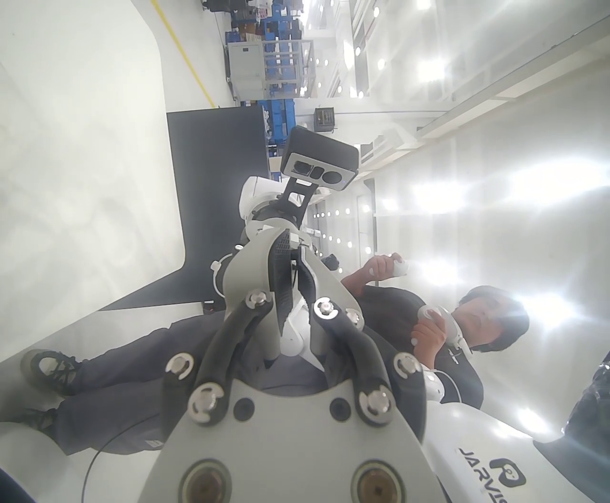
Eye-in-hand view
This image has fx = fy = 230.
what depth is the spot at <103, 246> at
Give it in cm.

33.4 cm

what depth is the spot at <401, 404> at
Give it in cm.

6.3 cm

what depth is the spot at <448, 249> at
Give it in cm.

479.6 cm

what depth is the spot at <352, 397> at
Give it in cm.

6.2 cm

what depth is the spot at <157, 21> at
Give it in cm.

181.3 cm

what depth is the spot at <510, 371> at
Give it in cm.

363.4 cm

